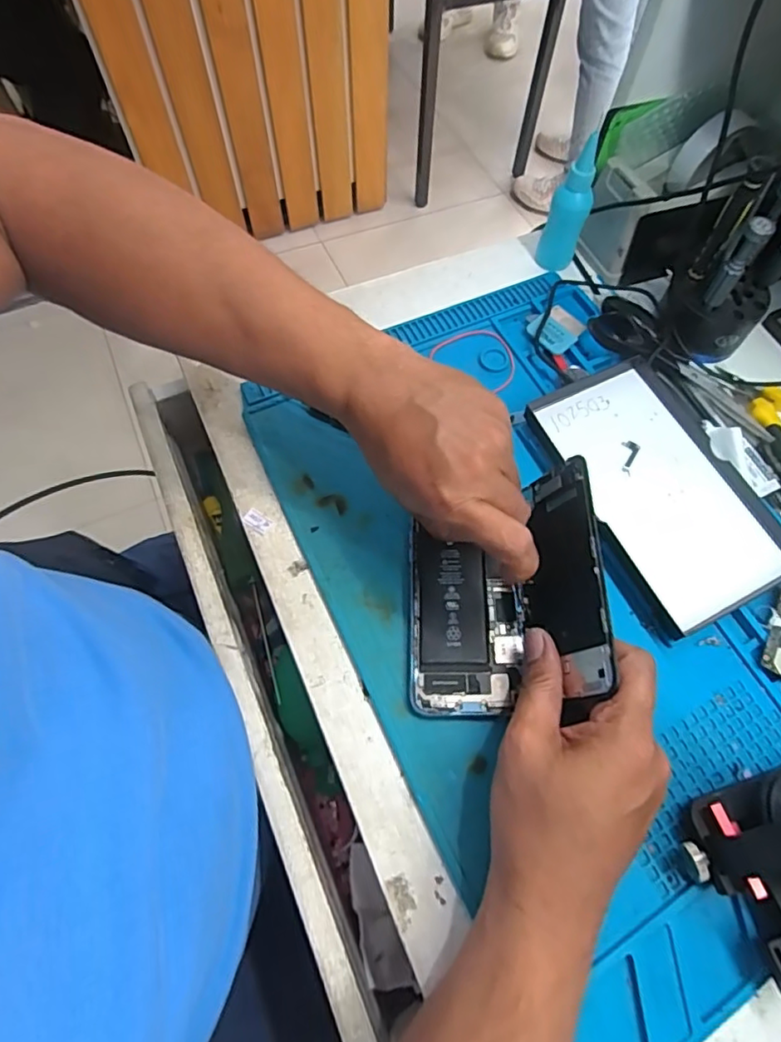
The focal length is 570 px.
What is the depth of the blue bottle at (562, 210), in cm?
49.8
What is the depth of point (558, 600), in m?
0.318
